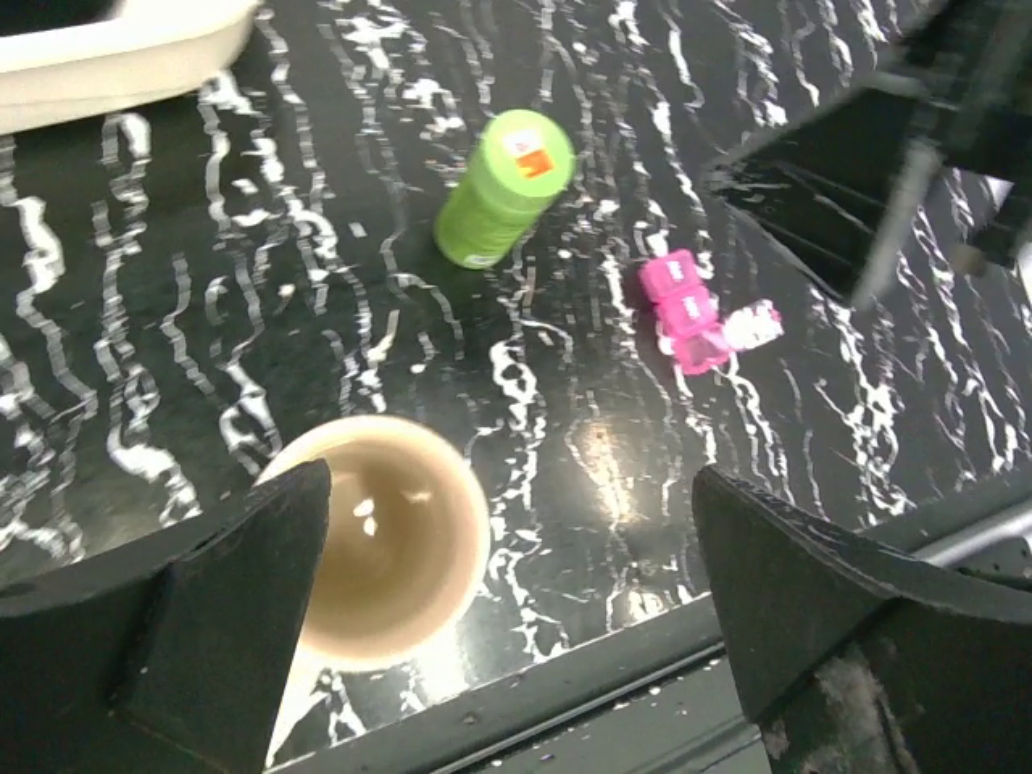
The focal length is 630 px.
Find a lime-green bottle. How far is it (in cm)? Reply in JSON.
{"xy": [521, 162], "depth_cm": 32.1}
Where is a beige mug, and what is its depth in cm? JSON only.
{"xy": [407, 549], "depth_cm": 33.8}
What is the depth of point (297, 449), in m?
0.23
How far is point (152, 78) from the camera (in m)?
0.33
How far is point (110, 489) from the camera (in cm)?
32.3
